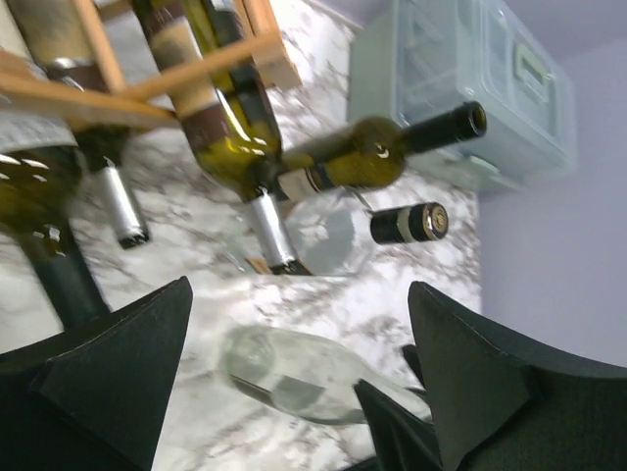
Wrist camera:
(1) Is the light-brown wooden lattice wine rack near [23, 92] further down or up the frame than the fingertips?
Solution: up
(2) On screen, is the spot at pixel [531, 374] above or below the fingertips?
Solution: below
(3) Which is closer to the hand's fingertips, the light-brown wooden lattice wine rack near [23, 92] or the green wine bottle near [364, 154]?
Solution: the light-brown wooden lattice wine rack
